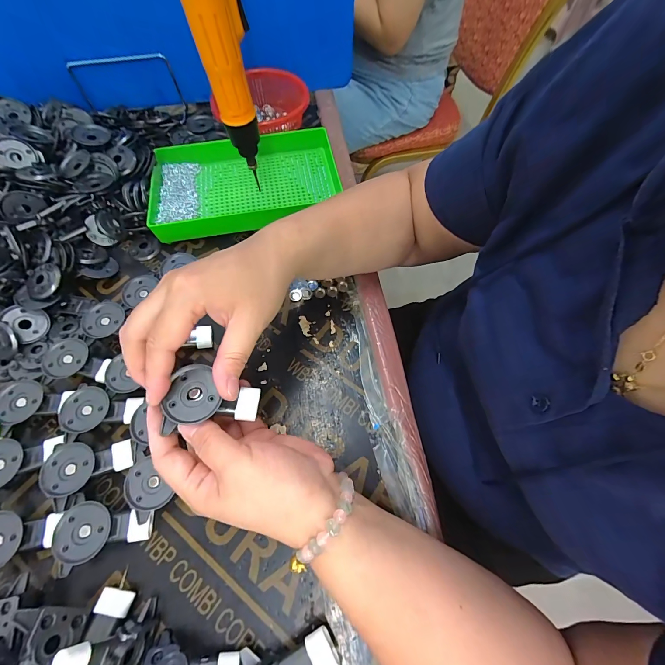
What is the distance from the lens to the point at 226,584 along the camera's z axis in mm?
265

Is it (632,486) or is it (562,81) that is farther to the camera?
(562,81)

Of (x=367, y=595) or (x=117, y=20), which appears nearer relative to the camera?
(x=367, y=595)

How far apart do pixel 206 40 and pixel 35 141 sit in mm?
313

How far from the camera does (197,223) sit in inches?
15.42

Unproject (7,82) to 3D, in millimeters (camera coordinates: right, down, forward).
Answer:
(-486, -373, 479)

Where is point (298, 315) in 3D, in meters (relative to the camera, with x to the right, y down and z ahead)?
(-0.040, -0.020, 0.376)

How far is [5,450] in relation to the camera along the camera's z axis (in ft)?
0.947

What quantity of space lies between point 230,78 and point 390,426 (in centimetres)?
34.1

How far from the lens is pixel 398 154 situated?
94.9 cm

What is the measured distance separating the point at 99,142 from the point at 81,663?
51.8 cm

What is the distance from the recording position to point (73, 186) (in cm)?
38.7

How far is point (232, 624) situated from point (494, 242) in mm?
366

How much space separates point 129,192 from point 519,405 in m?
0.479

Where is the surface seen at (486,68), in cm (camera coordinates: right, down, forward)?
(44.3, -76.2, 92.3)

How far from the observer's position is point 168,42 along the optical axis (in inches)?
17.63

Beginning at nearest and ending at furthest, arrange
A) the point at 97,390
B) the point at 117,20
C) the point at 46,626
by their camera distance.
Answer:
the point at 46,626
the point at 97,390
the point at 117,20

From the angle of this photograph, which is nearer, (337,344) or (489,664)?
(489,664)

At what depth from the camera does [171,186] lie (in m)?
0.439

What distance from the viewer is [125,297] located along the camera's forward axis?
357 mm

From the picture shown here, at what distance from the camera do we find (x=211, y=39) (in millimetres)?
241

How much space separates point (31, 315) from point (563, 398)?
1.654ft

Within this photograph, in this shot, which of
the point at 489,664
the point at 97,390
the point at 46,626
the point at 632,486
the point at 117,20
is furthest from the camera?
the point at 117,20
